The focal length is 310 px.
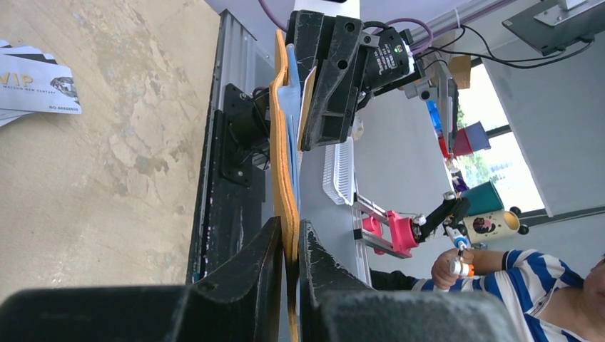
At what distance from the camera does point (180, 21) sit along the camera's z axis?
1.754ft

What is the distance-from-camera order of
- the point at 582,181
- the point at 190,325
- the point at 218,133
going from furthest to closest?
the point at 582,181 → the point at 218,133 → the point at 190,325

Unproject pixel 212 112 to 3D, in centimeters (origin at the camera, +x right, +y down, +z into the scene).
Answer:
(-16.5, -10.7, 53.2)

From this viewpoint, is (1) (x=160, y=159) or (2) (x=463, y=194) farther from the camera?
(2) (x=463, y=194)

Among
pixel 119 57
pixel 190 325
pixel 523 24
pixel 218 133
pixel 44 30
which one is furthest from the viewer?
pixel 523 24

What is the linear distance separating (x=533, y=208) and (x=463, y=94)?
1.169 meters

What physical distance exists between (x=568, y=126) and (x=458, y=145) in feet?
2.542

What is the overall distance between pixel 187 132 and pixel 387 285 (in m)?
0.938

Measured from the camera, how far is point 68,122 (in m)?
0.331

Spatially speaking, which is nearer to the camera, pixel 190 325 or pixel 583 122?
pixel 190 325

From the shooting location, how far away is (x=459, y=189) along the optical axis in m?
2.611

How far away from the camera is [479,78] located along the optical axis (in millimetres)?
2792

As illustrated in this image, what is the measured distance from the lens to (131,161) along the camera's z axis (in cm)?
38.0

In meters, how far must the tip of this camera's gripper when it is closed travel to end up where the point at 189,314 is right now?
0.116

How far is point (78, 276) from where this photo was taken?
0.297 meters

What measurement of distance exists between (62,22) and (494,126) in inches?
117.07

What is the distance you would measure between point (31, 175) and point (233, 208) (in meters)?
0.260

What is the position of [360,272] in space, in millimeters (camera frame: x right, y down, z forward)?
(146, 271, 838)

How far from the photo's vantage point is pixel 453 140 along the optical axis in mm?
705

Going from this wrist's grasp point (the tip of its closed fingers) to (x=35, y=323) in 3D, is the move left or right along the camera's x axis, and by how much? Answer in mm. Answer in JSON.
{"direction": "left", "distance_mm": 19}

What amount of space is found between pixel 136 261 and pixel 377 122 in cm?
280.7

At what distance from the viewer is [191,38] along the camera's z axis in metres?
0.546

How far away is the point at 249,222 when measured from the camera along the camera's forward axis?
0.517 meters

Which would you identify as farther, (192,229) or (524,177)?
(524,177)

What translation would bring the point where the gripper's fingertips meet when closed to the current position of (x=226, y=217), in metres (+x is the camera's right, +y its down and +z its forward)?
(-0.119, 0.045, 0.332)

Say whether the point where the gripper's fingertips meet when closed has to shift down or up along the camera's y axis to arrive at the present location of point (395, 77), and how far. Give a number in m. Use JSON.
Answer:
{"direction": "up", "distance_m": 0.129}

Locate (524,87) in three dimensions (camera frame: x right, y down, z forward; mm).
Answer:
(1818, -726, 2544)
